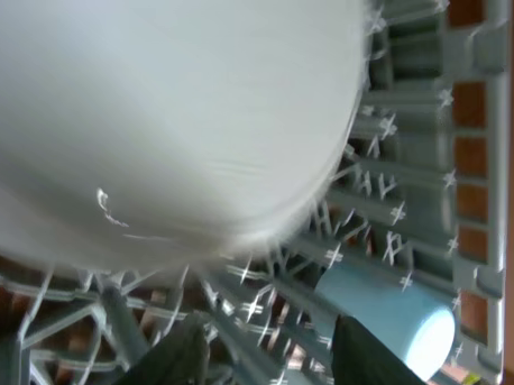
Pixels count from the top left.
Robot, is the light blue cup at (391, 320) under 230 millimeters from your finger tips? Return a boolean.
True

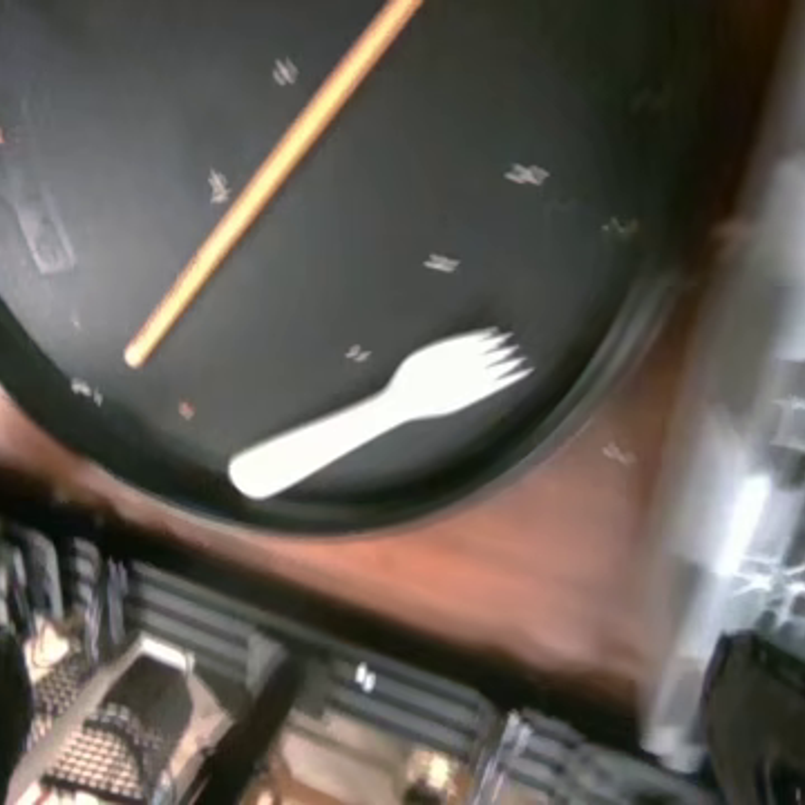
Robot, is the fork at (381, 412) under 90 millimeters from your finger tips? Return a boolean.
False

